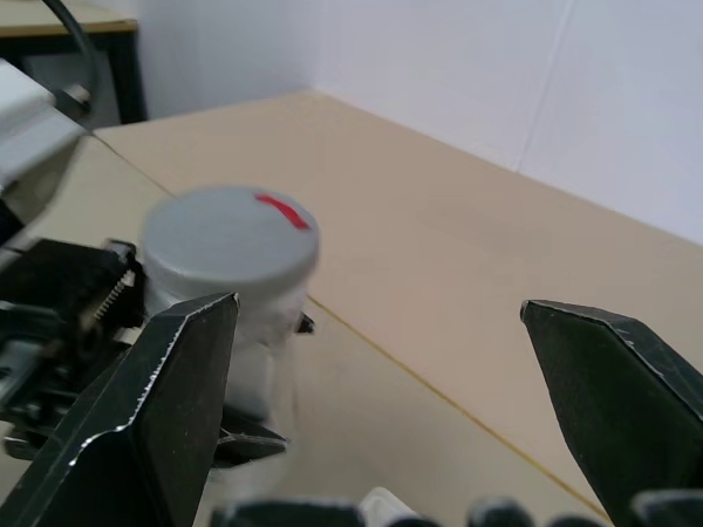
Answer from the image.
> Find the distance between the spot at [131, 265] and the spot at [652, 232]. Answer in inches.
23.9 inches
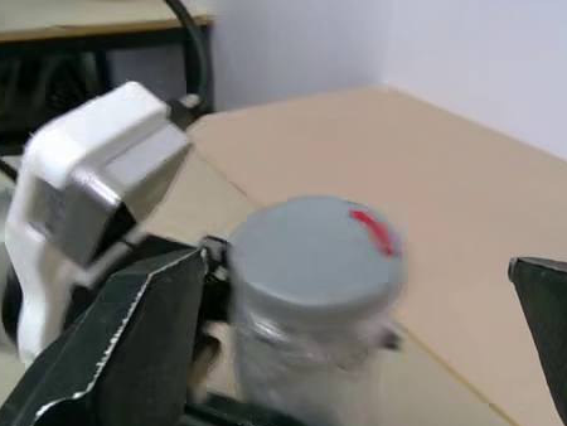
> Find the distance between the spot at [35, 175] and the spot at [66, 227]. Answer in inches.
0.6 inches
